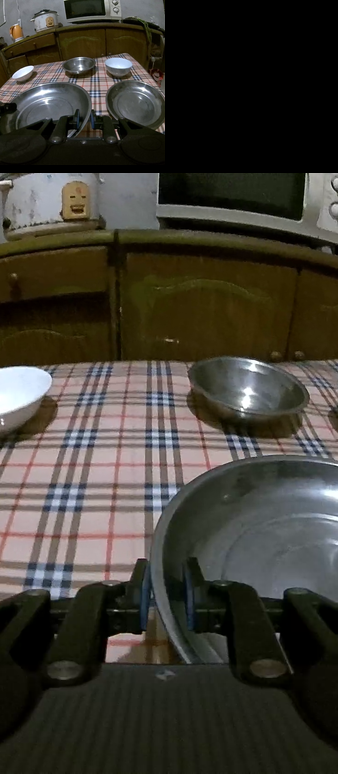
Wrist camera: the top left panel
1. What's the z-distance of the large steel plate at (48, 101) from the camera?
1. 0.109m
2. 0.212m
2
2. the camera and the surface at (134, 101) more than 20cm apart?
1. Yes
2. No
1
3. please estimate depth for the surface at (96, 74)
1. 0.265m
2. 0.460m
2
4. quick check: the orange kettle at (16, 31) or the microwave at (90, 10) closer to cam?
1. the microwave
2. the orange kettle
1
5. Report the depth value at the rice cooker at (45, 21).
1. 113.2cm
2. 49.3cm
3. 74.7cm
3
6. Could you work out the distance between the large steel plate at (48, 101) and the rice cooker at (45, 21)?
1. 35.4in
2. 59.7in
1
